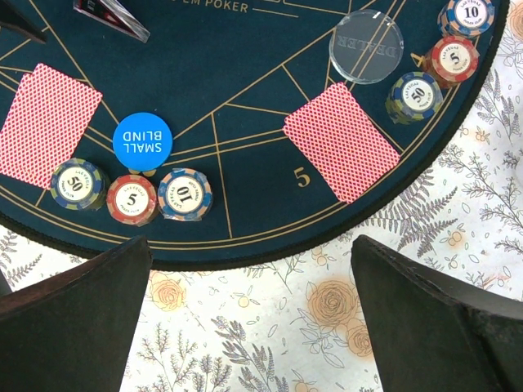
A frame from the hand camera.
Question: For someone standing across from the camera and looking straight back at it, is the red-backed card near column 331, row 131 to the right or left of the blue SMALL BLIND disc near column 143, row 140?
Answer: left

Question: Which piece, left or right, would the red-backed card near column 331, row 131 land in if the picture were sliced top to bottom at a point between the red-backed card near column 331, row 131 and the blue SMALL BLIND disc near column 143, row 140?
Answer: right

